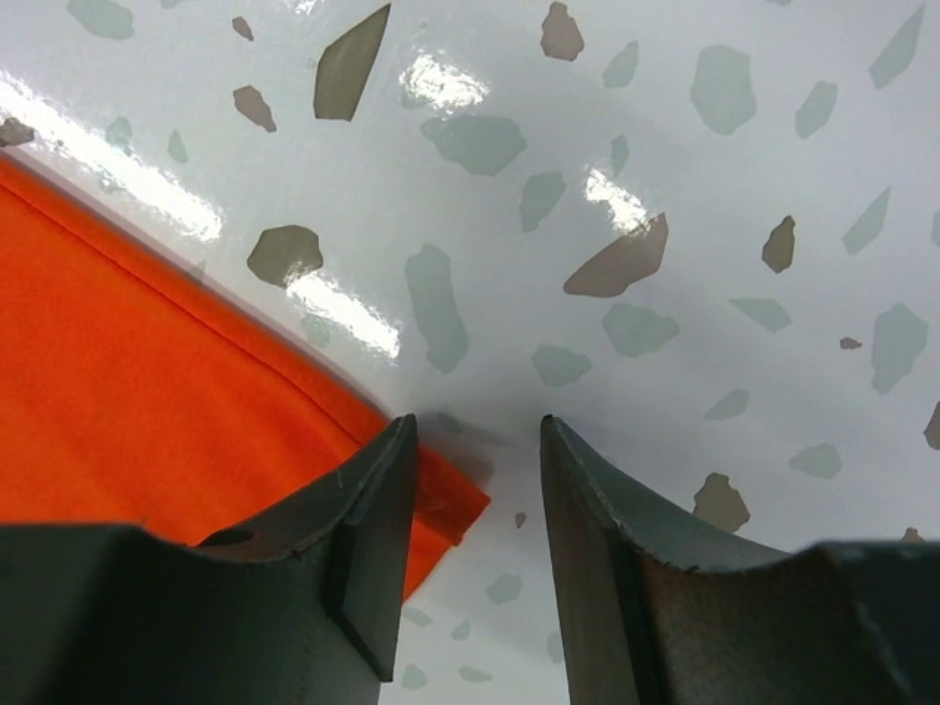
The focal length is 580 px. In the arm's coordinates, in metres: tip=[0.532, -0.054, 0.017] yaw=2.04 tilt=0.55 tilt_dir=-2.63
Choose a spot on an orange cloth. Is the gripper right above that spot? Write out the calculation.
Orange cloth: at (154, 410)
Where the gripper would land: (476, 425)
Gap right in the picture ≈ -0.088 m
Gap up in the picture ≈ 0.002 m
Picture right, in the arm's axes = (cos(yaw), sin(yaw)) = (cos(2.04), sin(2.04)) = (-0.452, 0.892)
Picture up, in the arm's axes = (-sin(yaw), cos(yaw)) = (-0.892, -0.452)
Move = gap right * picture right + gap up * picture up = -0.088 * (-0.452, 0.892) + 0.002 * (-0.892, -0.452) = (0.038, -0.079) m
Target = tip + move = (0.532, -0.054) + (0.038, -0.079) = (0.570, -0.133) m
Length of the move = sqrt(0.038^2 + (-0.079)^2) = 0.088 m
Lined up (within 0.02 m)? 0.088 >= 0.02, so no
